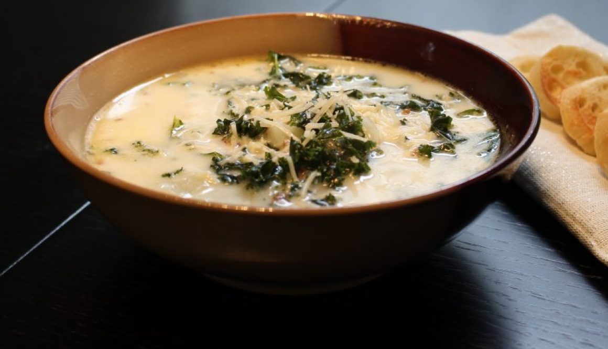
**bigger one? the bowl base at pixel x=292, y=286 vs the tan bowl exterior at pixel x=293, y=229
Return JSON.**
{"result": "tan bowl exterior"}

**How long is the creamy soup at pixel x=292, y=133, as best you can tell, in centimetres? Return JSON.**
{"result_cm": 18.1}

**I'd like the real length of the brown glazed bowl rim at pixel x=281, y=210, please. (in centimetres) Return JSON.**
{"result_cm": 16.8}

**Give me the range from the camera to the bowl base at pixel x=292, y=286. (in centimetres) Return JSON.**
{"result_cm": 34.2}

